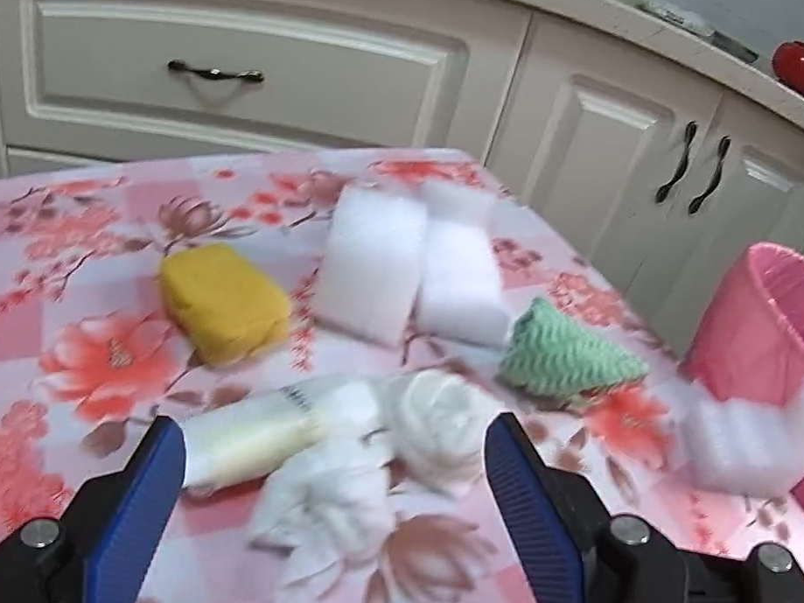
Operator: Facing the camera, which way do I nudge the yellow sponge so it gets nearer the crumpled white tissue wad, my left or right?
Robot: left
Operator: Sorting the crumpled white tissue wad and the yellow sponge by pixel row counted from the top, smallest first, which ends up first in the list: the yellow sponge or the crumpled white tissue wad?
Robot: the yellow sponge
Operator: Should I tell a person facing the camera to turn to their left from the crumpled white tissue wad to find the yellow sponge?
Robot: no
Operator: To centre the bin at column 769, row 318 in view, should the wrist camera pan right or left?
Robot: right
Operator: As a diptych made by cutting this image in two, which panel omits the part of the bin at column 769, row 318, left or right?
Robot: left
